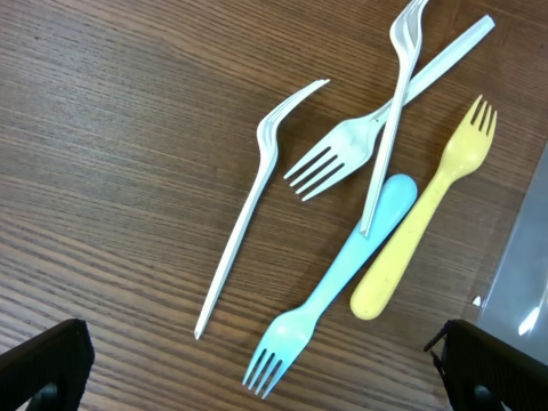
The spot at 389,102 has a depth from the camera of 23 cm.
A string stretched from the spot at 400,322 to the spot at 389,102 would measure 14 cm.
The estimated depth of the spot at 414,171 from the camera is 23 cm.
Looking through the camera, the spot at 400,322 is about 24 cm away.
